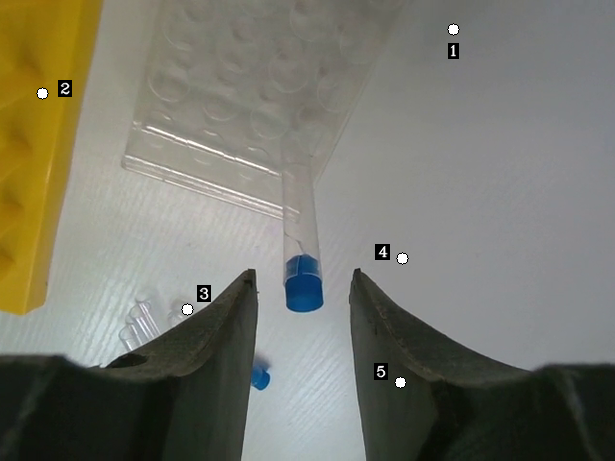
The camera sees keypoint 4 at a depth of 238 mm.
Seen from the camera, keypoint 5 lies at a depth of 68 mm.
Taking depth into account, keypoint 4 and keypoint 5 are 175 mm apart.
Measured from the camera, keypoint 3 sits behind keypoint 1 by 75 mm.
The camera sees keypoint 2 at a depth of 159 mm.
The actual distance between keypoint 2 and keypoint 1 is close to 166 mm.
